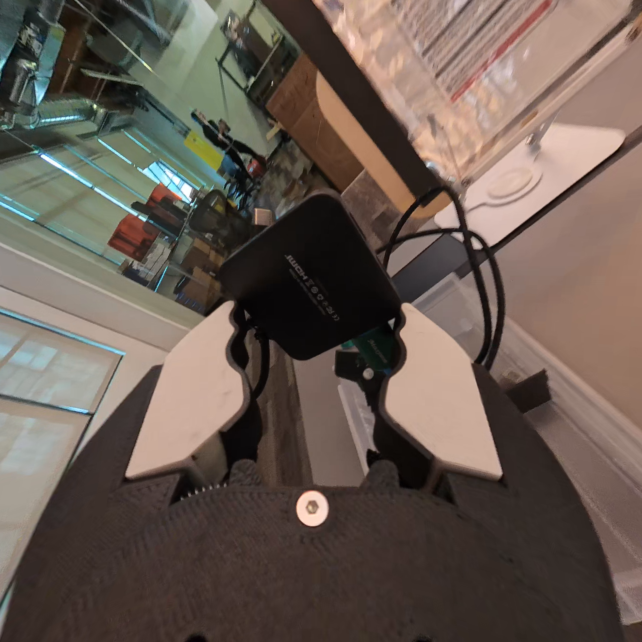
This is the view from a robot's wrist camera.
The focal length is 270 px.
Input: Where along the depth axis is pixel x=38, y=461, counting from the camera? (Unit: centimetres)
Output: It's roughly 187.7 centimetres from the lens.
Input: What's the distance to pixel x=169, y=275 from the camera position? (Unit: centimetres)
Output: Estimated at 348.7 centimetres.
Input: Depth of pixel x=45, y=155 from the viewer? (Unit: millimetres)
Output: Roughly 3901 millimetres.
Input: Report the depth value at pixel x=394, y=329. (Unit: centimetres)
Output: About 12.4 centimetres.
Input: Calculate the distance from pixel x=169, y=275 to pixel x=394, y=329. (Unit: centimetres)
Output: About 395.8 centimetres.
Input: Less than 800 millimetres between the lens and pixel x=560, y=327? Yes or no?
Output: Yes
